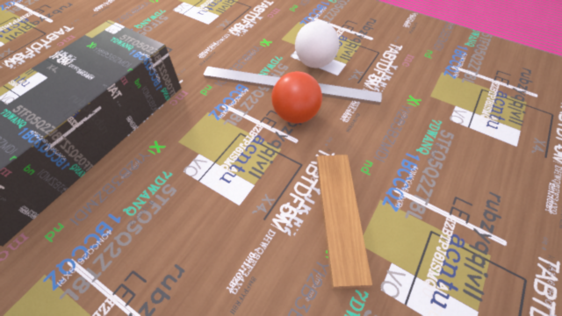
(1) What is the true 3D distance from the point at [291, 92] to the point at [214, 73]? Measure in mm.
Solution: 136 mm
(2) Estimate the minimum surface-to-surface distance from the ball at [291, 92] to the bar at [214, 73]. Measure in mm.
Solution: 15 mm
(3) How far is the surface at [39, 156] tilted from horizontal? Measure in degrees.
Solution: 90 deg
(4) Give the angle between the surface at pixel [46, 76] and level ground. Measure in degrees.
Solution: 0 deg
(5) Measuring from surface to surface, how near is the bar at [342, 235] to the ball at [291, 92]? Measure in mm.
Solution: 43 mm
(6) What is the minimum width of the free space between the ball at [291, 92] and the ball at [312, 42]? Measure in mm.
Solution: 43 mm
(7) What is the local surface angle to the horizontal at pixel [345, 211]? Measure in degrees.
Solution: 0 deg
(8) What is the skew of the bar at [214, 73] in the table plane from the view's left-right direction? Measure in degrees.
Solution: 12 deg
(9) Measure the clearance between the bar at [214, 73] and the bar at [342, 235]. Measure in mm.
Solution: 90 mm
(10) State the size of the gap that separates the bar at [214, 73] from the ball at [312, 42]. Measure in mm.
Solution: 22 mm
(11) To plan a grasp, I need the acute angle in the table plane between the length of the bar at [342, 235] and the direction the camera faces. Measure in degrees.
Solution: 2 deg
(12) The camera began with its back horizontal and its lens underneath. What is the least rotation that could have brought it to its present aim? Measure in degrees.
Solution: 33 deg
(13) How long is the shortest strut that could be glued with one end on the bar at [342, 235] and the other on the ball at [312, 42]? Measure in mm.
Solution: 133 mm
